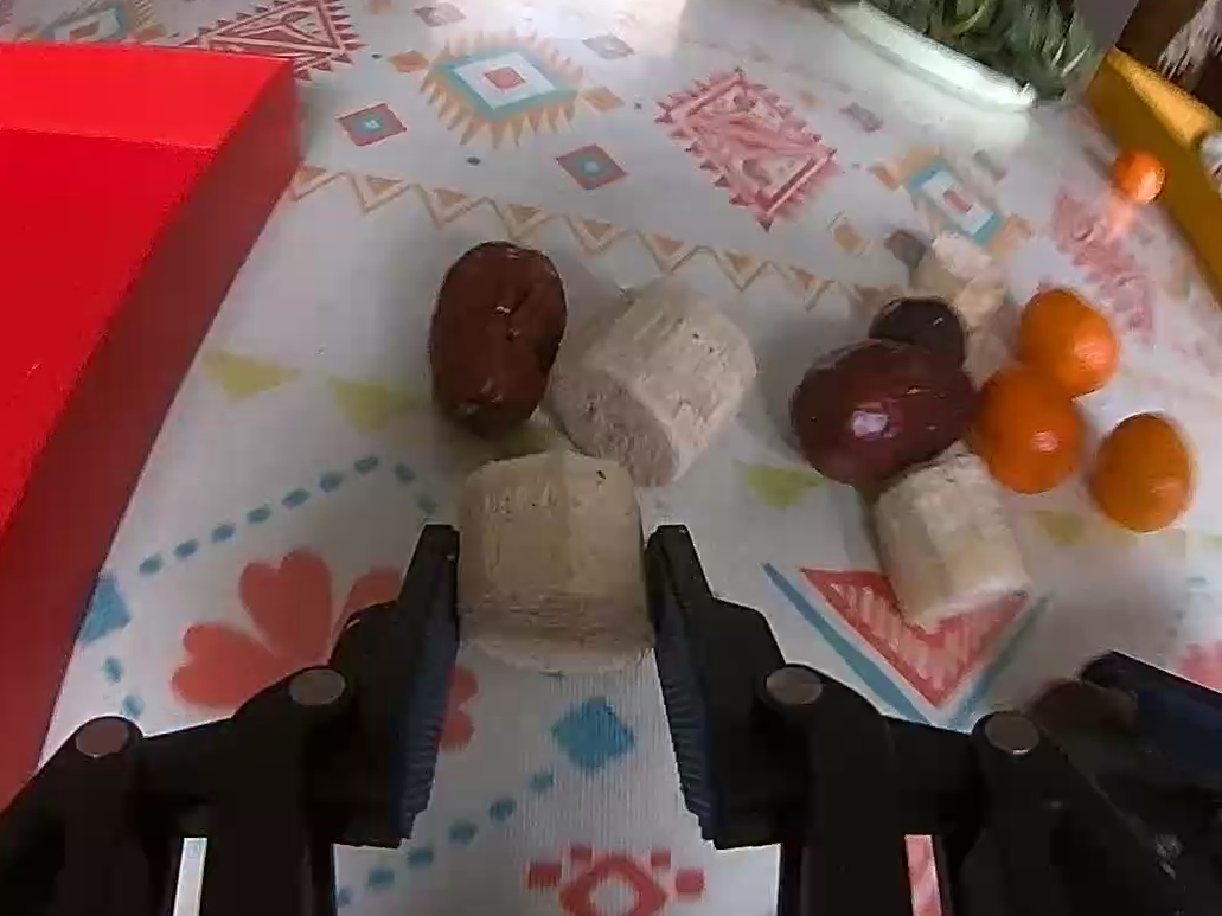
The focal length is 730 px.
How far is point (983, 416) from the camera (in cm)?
16.3
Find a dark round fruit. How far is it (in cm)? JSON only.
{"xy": [916, 320], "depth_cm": 17.3}
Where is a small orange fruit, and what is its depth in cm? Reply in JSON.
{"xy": [1029, 433], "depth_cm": 15.2}
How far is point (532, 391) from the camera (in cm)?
14.4
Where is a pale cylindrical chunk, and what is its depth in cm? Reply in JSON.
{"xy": [660, 378], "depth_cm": 13.4}
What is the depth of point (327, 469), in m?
0.143
